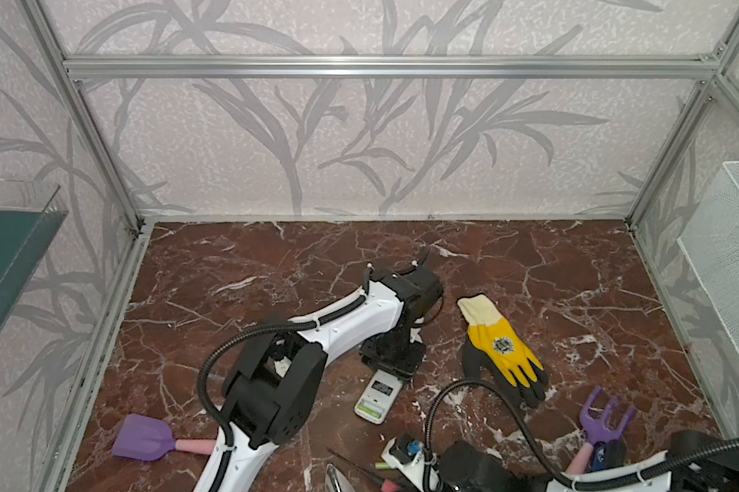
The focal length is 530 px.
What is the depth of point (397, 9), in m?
0.917
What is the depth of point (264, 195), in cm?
124.6
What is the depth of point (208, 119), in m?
1.084
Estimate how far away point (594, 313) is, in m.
1.087
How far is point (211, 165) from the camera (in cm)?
117.7
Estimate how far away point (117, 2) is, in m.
0.900
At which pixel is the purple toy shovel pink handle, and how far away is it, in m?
(139, 437), 0.895 m
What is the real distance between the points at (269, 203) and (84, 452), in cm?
64.4
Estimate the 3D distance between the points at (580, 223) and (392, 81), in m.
0.572
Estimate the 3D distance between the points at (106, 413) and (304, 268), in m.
0.474
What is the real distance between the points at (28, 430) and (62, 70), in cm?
64.1
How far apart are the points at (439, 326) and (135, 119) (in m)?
0.752
